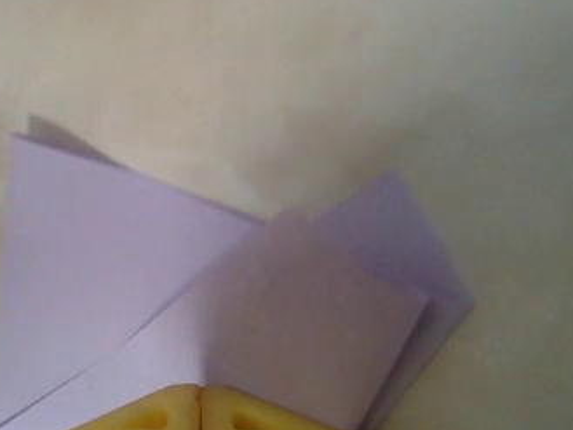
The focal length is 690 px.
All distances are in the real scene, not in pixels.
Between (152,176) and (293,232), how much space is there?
0.084 feet

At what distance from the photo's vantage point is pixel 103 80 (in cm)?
10.0

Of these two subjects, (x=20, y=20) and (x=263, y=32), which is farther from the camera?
(x=20, y=20)

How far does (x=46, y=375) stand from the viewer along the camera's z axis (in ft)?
0.40

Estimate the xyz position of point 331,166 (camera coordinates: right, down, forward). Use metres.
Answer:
(0.005, -0.006, 0.078)

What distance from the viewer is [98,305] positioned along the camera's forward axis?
109 millimetres

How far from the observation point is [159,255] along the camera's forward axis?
0.321 ft

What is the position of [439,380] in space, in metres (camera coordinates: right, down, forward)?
(0.016, 0.017, 0.075)

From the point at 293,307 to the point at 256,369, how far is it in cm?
1.1

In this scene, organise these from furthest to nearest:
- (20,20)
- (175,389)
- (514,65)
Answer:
(20,20)
(175,389)
(514,65)

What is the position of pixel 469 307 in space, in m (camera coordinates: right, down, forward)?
(0.018, 0.009, 0.071)

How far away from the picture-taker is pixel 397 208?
0.07m

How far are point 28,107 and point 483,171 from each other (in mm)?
80

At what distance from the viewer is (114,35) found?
97 millimetres

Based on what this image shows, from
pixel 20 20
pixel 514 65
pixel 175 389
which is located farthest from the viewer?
pixel 20 20

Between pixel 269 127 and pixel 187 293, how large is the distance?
0.091 feet

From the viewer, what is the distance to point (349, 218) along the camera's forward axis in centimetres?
7.8

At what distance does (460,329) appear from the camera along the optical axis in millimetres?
72

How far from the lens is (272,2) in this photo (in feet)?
0.26

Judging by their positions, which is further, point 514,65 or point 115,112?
point 115,112

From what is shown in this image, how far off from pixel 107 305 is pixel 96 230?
0.039 ft

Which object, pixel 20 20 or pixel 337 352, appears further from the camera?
pixel 20 20
